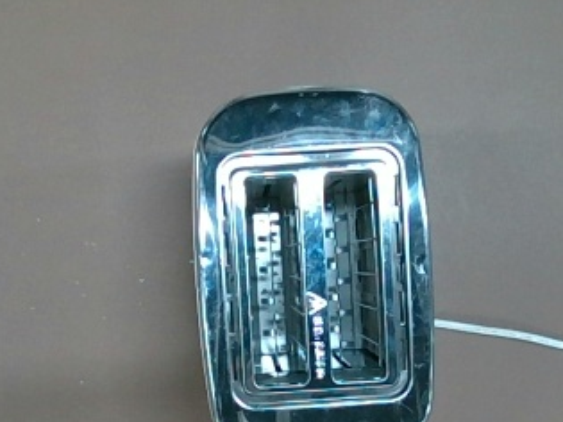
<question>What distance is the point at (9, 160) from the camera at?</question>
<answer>62.7 cm</answer>
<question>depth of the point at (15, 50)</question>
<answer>63.4 cm</answer>
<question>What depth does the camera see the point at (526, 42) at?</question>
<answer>65.8 cm</answer>
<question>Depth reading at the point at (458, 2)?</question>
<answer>65.7 cm</answer>
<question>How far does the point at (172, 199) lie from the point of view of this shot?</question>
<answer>63.2 cm</answer>
